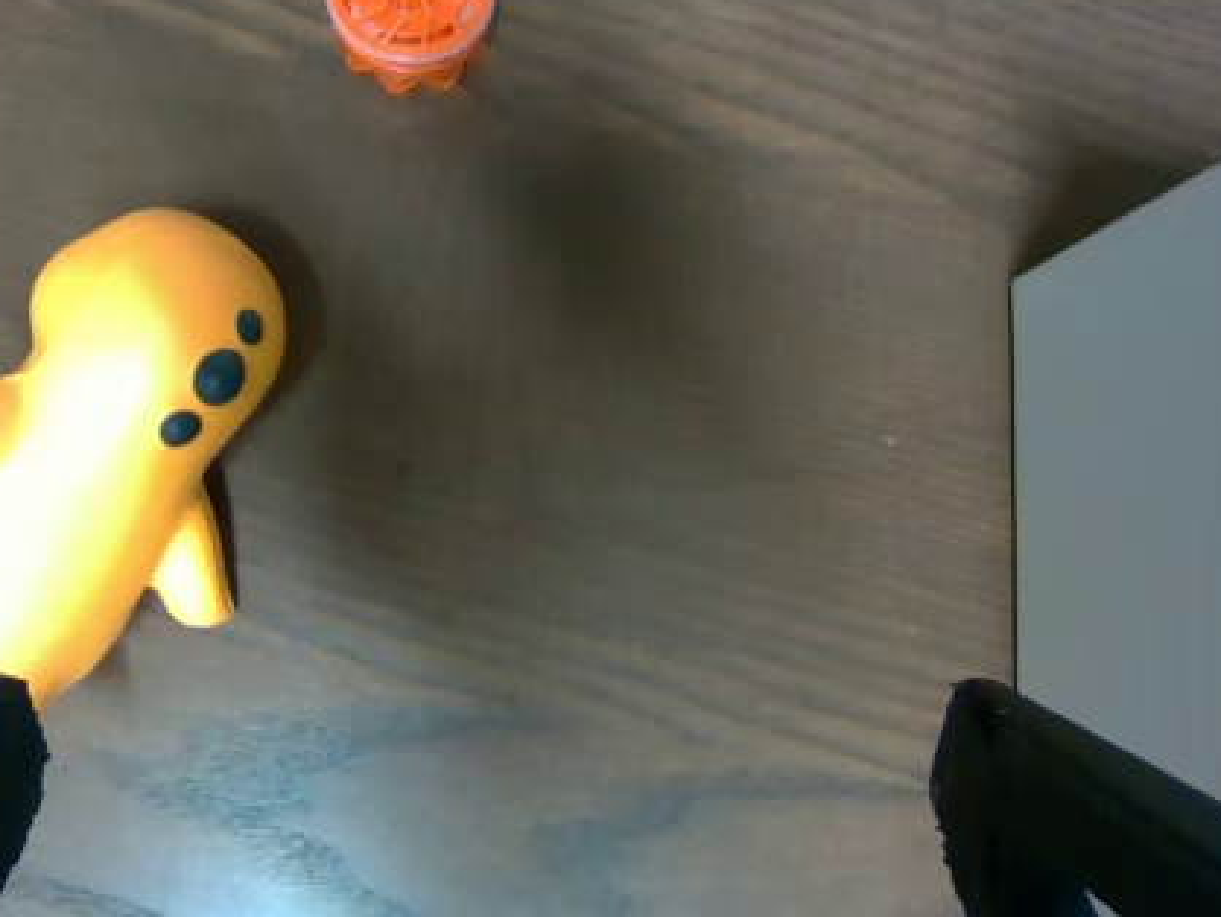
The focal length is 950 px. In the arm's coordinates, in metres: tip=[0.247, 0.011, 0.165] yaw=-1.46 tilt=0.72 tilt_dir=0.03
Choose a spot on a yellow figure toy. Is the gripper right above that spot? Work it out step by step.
Yellow figure toy: pixel (42, 518)
Going straight down, the gripper lands at: (420, 673)
Offset right in the picture ~ -0.087 m
Offset up in the picture ~ 0.034 m
Picture right, in the arm's axes = (cos(yaw), sin(yaw)) = (cos(-1.46), sin(-1.46)) = (0.111, -0.994)
Picture up, in the arm's axes = (-sin(yaw), cos(yaw)) = (0.994, 0.111)
Move = offset right * picture right + offset up * picture up = -0.087 * (0.111, -0.994) + 0.034 * (0.994, 0.111) = (0.024, 0.090) m
Target = tip + move = (0.247, 0.011) + (0.024, 0.090) = (0.271, 0.101) m
Length of the move = sqrt(0.024**2 + 0.090**2) = 0.093 m
Lined up (within 0.02 m)? 0.093 >= 0.02, so no
